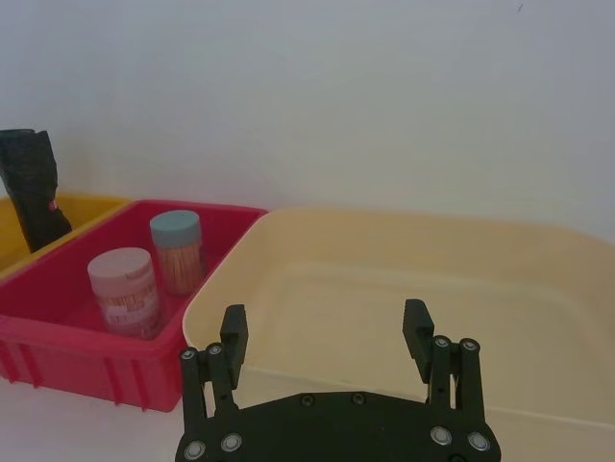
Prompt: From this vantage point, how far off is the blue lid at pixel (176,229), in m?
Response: 0.375

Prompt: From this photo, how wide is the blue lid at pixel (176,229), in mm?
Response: 48

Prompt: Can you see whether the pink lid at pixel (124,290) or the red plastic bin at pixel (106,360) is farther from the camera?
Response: pink lid

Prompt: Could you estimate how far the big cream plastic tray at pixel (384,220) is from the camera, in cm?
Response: 42.4

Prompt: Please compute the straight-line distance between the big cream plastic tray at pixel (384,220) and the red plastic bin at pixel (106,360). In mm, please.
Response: 296

